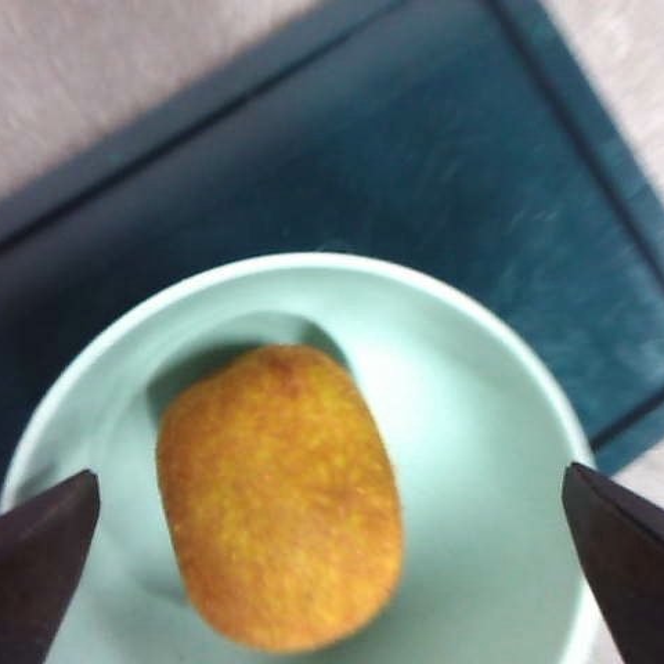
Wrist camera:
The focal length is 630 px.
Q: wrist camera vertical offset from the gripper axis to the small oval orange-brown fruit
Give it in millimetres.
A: Down by 9 millimeters
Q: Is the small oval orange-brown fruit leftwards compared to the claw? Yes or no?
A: Yes
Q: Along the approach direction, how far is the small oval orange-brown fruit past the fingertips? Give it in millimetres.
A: 9 millimeters
